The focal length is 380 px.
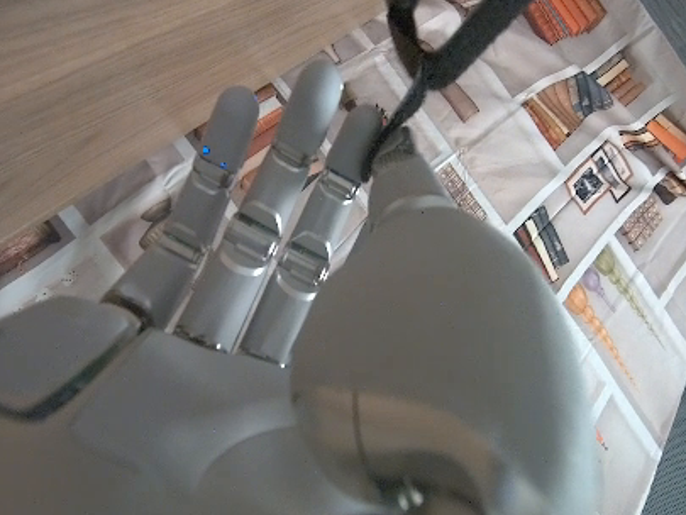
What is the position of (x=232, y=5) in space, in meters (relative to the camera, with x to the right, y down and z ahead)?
(-0.099, -0.206, 0.330)

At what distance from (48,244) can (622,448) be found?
2.844 ft

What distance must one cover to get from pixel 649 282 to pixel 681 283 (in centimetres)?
9.8

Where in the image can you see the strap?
(475, 39)

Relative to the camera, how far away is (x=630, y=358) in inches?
28.27

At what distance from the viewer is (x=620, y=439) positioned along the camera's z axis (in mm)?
660

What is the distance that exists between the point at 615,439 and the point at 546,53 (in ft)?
2.231

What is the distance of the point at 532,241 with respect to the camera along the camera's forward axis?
0.682 meters

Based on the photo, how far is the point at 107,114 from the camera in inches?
12.00

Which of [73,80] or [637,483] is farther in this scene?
[637,483]

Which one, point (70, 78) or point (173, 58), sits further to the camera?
point (173, 58)

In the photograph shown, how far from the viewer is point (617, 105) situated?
0.875 meters

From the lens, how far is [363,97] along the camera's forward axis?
1.953ft

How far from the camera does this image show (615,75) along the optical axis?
89.1 cm

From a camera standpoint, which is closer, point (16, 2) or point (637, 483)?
point (16, 2)

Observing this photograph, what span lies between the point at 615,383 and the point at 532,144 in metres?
0.410

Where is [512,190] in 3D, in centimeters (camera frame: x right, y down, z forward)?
(28.8, -10.6, 68.8)

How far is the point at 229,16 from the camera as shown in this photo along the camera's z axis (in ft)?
1.102
